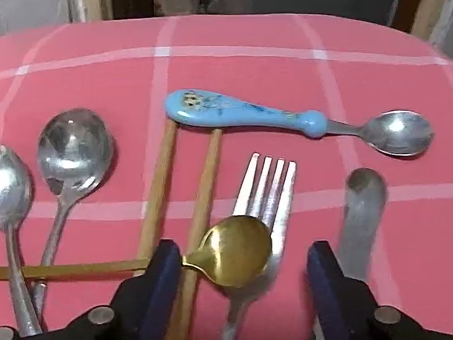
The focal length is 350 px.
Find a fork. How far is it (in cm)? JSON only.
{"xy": [250, 204], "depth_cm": 15.6}
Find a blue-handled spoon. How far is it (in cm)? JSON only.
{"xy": [395, 133], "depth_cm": 17.9}
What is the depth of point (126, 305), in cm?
8.2
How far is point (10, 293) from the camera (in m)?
0.120
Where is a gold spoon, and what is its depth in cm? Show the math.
Location: (231, 255)
Opposite edges: (208, 278), (263, 222)
Apparent size = √((263 − 208)² + (278 − 222)²) = 78 px
Actual size ≈ 2.8 cm
Depth = focal length × actual size ÷ apparent size = 350 × 2.8 ÷ 78 = 12.6 cm
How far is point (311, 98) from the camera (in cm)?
19.8
